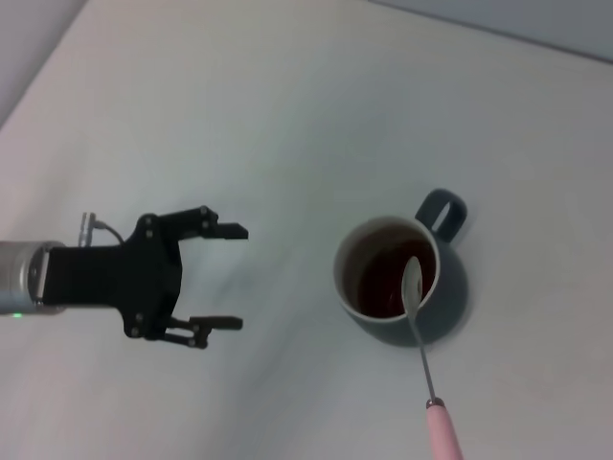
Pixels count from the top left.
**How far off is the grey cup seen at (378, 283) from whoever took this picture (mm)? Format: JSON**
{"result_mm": 463}

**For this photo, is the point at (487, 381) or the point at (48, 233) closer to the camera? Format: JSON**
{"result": "point at (487, 381)"}

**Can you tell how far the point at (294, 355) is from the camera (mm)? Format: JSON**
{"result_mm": 493}

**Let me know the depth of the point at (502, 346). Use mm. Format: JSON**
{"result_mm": 430}

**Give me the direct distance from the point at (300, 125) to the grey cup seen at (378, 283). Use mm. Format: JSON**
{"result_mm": 192}

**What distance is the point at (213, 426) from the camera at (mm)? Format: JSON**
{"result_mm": 502}

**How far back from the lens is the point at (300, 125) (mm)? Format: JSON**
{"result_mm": 569}

